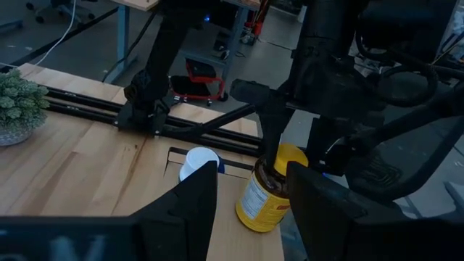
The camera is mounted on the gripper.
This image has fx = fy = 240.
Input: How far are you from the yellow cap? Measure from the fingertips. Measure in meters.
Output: 0.204 m
